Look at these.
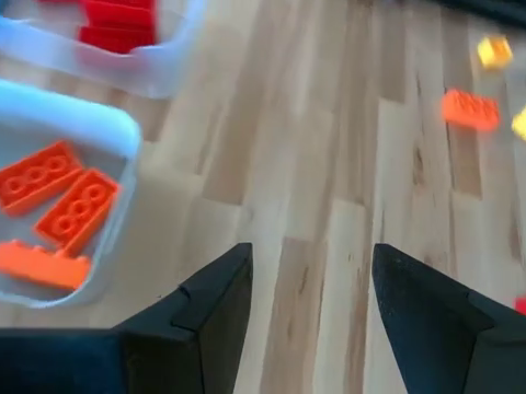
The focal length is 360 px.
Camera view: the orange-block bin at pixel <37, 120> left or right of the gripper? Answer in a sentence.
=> To center on the orange-block bin at pixel <37, 120>, the arm must translate left.
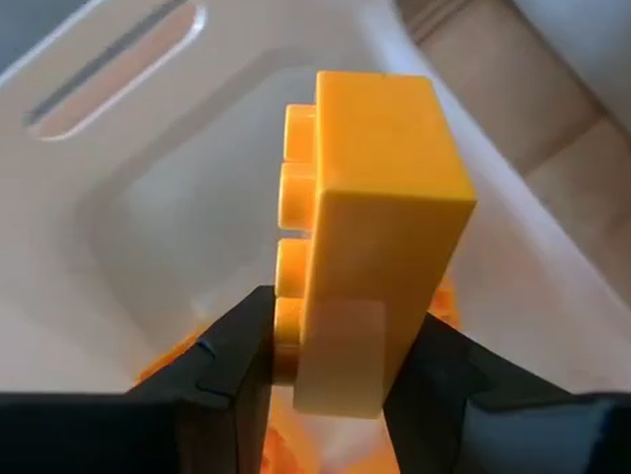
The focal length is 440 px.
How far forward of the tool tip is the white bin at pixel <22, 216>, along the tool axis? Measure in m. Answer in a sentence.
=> The gripper's remaining advance to be level with the white bin at pixel <22, 216> is 0.040 m.
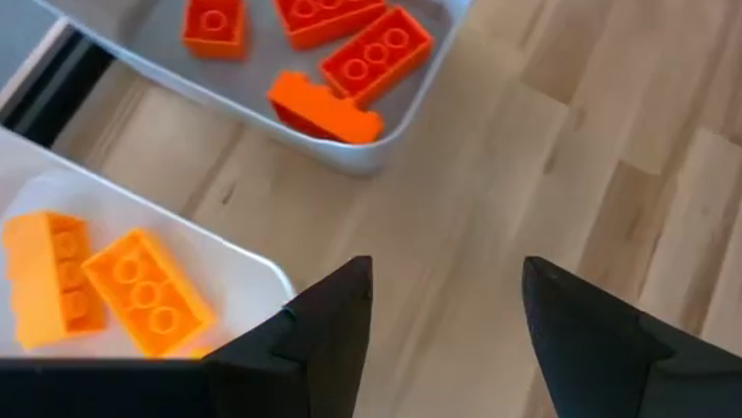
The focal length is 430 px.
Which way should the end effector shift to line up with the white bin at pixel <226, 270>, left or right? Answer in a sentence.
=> Relative to the gripper, the white bin at pixel <226, 270> is on the left.
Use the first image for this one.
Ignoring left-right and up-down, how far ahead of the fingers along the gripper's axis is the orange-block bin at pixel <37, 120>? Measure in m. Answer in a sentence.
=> The along-axis distance from the fingertips to the orange-block bin at pixel <37, 120> works out to 0.185 m.
